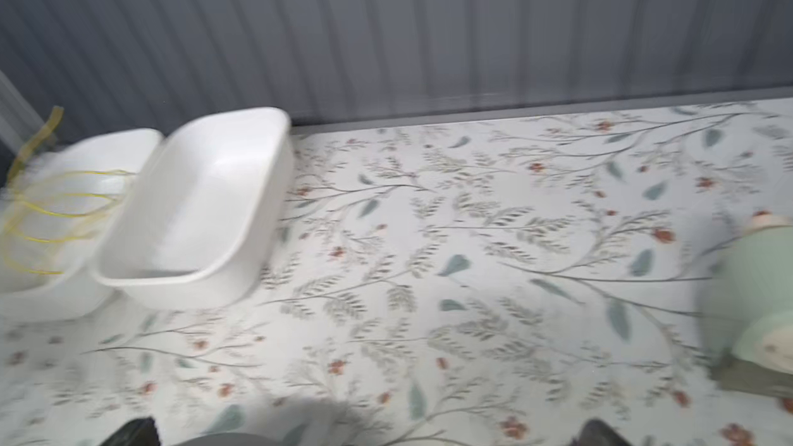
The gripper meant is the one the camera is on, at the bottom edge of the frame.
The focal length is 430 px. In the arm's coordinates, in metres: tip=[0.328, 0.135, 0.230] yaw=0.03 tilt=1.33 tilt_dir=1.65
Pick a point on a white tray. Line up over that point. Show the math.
White tray: at (183, 248)
Spot straight below the gripper: below the picture
Offset right in the picture ≈ -0.253 m
Offset up in the picture ≈ 0.297 m
Picture right, in the arm's axes = (cos(yaw), sin(yaw)) = (cos(0.03), sin(0.03)) = (1.000, 0.030)
Picture up, in the arm's axes = (-sin(yaw), cos(yaw)) = (-0.030, 1.000)
Move = offset right × picture right + offset up × picture up = -0.253 × (1.000, 0.030) + 0.297 × (-0.030, 1.000) = (-0.262, 0.289) m
New position = tip + move = (0.328, 0.135) + (-0.262, 0.289) = (0.066, 0.424) m
Length of the move = √((-0.262)² + 0.289²) = 0.390 m
Already lined up (within 0.02 m)? 0.390 ≥ 0.02, so no
